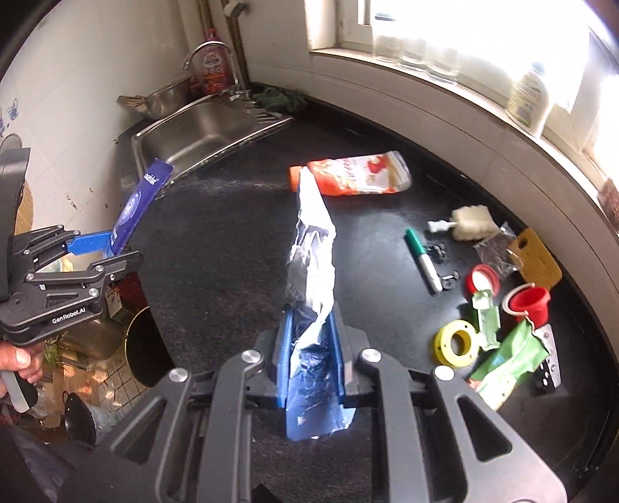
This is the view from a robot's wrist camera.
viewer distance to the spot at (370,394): 6 cm
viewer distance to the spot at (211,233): 35 cm
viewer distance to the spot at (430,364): 23 cm
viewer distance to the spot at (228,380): 6 cm
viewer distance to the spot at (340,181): 34 cm
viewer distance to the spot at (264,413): 22 cm
